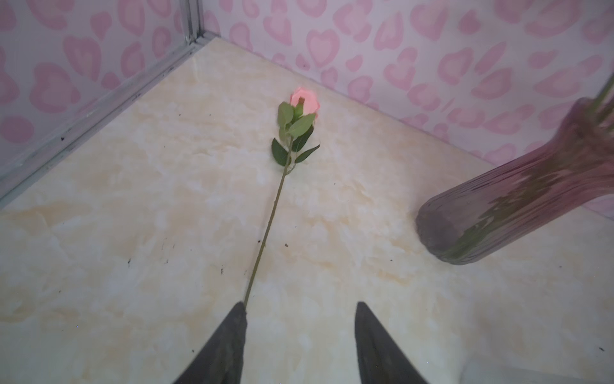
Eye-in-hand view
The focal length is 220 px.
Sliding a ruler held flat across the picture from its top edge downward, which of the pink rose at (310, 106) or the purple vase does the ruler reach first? the pink rose
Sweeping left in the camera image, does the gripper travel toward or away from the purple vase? away from
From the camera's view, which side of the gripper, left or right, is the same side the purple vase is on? right
